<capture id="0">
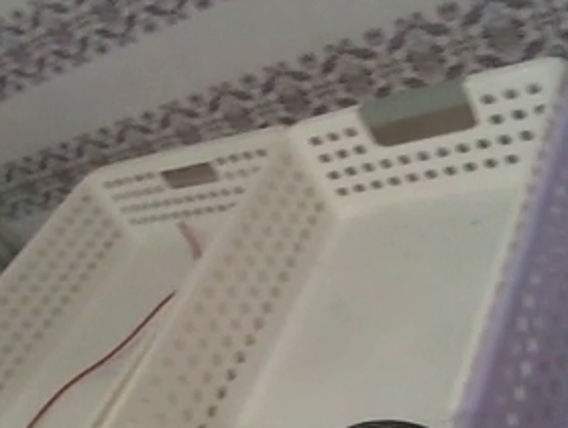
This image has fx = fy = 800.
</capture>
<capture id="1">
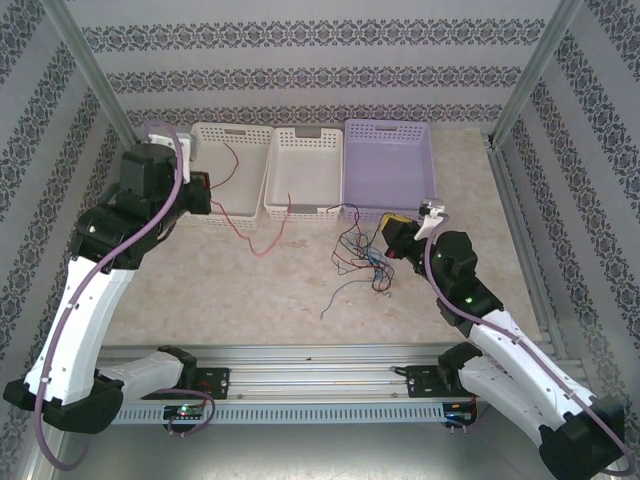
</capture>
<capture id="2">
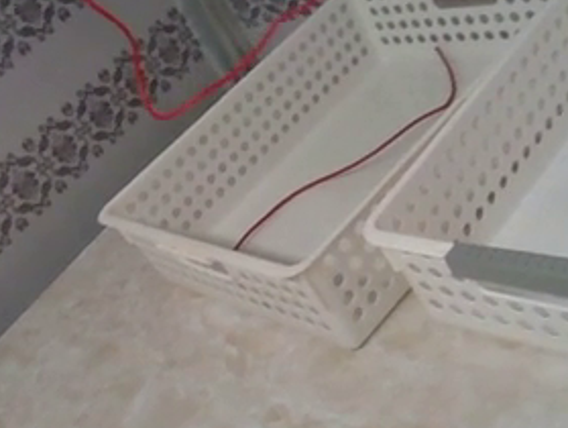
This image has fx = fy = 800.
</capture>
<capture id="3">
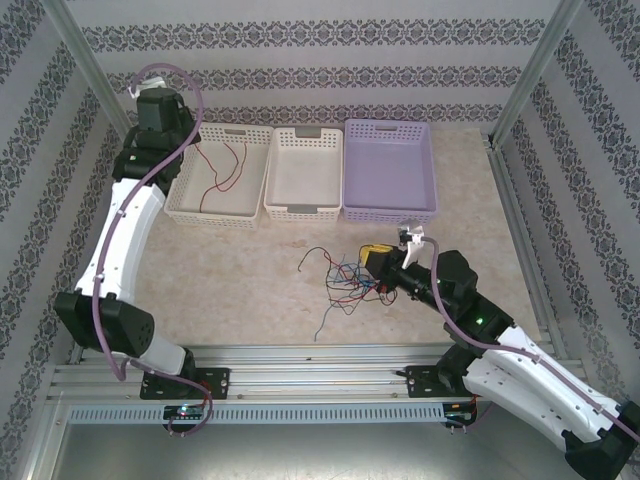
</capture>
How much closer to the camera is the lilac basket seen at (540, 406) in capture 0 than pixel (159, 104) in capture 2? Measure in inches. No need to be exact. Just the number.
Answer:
22
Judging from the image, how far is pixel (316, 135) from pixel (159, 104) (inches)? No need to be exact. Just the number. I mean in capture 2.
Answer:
10
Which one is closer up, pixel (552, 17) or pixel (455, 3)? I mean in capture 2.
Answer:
pixel (552, 17)
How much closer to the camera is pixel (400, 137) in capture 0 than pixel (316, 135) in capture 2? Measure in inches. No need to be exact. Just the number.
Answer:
7
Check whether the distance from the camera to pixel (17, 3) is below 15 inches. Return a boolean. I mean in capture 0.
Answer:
False
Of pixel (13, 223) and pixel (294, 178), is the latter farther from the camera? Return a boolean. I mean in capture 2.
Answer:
False
